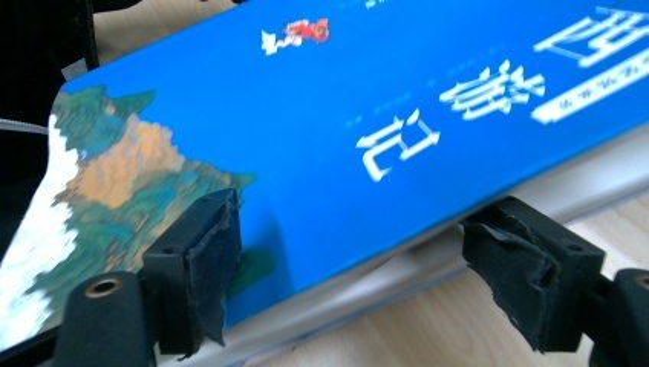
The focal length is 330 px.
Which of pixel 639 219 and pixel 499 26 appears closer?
pixel 499 26

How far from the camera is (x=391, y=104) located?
5.05 inches

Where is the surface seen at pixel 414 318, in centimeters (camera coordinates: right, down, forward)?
(5.1, 7.7, 18.7)

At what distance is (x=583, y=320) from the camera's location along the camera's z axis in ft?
0.23

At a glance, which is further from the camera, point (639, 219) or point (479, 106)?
point (639, 219)

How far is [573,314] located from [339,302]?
76mm

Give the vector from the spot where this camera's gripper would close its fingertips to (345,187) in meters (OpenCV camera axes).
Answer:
(-0.001, -0.005, 0.015)

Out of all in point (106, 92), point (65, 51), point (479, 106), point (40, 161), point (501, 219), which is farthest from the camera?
point (65, 51)

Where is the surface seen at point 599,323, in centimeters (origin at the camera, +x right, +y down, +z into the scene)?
(5.5, 2.8, 6.6)

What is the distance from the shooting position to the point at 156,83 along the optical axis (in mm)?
179

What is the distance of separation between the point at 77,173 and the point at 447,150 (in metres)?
0.16

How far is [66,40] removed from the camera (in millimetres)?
374

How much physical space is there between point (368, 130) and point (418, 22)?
7.6cm

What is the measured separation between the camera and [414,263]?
12.8 cm

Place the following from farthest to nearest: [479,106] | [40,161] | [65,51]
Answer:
[65,51], [40,161], [479,106]

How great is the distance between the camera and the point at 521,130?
9.9 cm

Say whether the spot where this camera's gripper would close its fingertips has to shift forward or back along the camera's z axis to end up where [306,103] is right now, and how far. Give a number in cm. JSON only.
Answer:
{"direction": "forward", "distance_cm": 4.0}

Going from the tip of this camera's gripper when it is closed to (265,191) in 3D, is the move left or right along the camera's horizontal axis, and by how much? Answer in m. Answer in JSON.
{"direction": "left", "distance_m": 0.032}

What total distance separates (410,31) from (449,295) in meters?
0.14

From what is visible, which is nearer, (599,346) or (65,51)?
(599,346)

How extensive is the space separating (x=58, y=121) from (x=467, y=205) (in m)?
0.20

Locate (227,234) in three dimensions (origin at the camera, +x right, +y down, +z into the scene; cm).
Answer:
(-2.6, 1.4, 9.0)

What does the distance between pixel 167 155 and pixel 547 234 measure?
0.15 m

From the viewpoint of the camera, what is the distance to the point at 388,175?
0.12 m

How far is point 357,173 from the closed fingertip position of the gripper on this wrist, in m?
0.02

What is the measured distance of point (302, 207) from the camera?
12.8 centimetres

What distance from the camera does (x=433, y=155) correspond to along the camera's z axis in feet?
0.33
